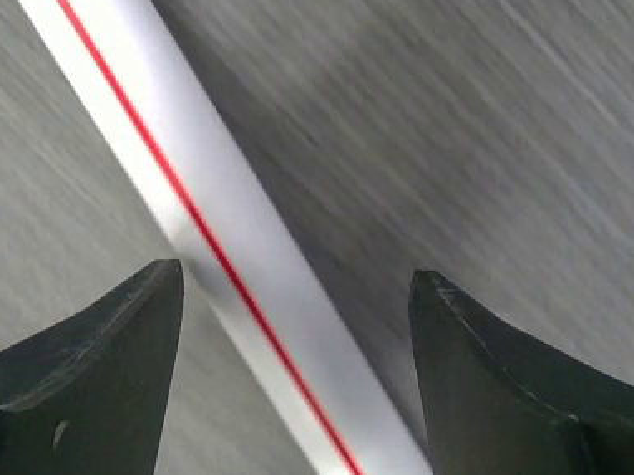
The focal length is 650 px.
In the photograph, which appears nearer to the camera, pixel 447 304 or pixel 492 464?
pixel 492 464

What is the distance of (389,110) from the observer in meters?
0.16

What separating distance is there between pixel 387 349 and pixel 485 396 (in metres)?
0.09

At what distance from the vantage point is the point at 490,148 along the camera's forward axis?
15.9 cm

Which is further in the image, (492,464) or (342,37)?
(342,37)

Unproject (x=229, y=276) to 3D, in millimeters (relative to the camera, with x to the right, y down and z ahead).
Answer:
(-20, 9, 151)

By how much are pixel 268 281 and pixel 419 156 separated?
0.158ft

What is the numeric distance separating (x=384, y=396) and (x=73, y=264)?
89mm

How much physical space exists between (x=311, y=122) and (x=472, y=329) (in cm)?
7.6

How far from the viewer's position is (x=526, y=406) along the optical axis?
73 millimetres

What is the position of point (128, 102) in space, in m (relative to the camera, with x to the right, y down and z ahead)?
(-0.041, -0.030, 0.141)

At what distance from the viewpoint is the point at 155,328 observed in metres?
0.12

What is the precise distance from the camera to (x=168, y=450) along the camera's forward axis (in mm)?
189

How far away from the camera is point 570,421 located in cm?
6.4

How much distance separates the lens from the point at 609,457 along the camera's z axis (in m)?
0.05

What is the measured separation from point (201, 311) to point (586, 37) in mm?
118

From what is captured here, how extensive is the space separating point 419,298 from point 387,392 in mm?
53

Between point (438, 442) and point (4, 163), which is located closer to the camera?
point (438, 442)

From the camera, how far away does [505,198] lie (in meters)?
0.16

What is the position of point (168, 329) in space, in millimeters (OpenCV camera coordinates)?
(-31, 19, 135)

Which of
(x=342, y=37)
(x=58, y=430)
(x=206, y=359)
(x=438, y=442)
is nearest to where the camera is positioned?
(x=58, y=430)

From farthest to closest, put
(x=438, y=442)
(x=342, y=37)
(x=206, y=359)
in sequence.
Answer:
1. (x=206, y=359)
2. (x=342, y=37)
3. (x=438, y=442)

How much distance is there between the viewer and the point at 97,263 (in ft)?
0.57
